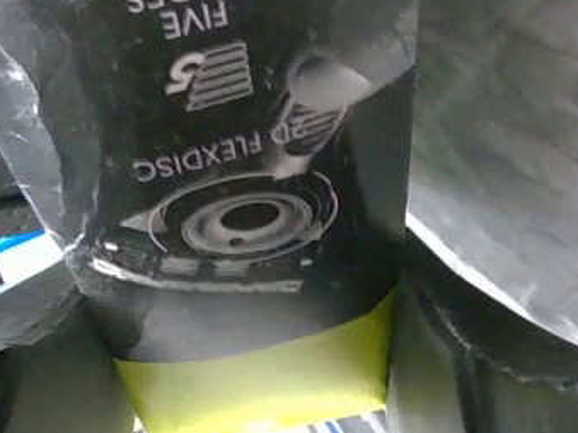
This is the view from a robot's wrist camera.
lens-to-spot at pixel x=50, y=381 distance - 6.5 cm
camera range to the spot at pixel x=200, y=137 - 8.3 cm
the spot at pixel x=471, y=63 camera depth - 12.4 cm
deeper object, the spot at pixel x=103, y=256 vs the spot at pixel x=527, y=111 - The spot at pixel x=527, y=111
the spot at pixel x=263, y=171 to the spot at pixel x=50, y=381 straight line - 3.8 cm
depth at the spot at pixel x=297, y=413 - 12.6 cm
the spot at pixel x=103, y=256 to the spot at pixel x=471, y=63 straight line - 7.5 cm
